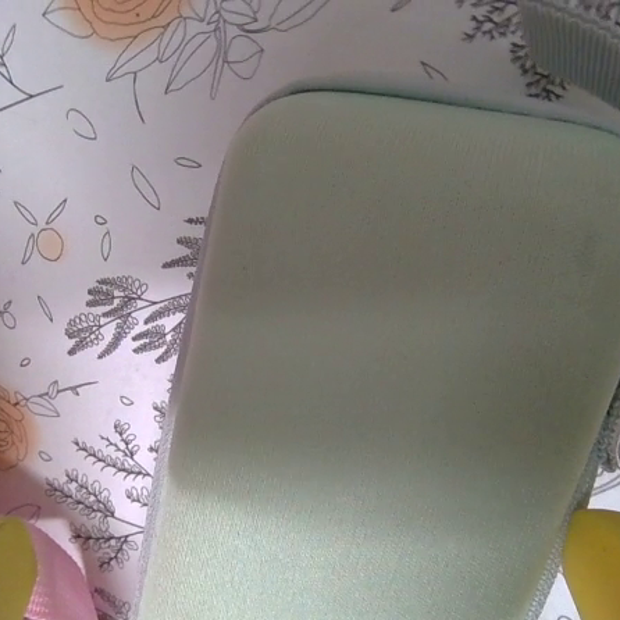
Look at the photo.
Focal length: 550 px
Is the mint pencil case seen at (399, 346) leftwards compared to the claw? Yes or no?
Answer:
no
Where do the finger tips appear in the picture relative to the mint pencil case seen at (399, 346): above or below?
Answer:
below
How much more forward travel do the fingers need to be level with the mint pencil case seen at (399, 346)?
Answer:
around 0.009 m
